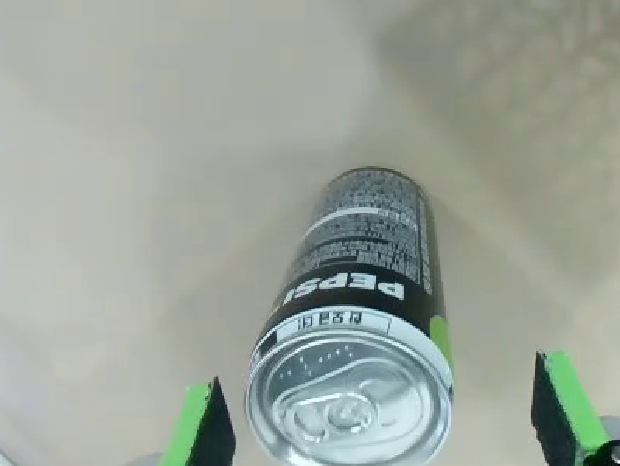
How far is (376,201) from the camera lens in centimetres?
19.9

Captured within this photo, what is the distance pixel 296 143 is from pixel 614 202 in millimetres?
156

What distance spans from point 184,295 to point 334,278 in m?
0.174

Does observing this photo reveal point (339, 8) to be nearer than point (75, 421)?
Yes

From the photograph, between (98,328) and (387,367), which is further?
(98,328)

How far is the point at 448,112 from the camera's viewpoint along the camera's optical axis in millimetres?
241

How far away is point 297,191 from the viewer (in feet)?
0.872

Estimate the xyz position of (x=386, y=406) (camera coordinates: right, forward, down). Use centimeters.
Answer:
(1.7, 12.5, 4.0)

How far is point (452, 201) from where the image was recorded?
0.256 m

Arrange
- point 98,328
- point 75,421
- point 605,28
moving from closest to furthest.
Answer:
1. point 605,28
2. point 98,328
3. point 75,421

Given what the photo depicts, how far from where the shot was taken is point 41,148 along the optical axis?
0.278 m

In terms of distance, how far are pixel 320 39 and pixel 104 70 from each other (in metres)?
0.108

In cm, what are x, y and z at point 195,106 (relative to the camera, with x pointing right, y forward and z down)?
(-5.5, 25.7, -5.9)

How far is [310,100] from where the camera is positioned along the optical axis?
24.8cm

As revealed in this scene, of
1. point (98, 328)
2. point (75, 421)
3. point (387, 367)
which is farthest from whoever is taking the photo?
point (75, 421)

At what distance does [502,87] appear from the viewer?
0.233 m

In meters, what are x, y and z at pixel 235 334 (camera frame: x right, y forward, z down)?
(-0.041, 0.303, 0.056)

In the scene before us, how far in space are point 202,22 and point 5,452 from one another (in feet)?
1.197

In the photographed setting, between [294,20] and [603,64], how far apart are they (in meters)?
0.141

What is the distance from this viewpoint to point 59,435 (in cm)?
36.2

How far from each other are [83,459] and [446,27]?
0.368 meters

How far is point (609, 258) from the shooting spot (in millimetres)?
254

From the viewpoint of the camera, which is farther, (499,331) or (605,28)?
(499,331)
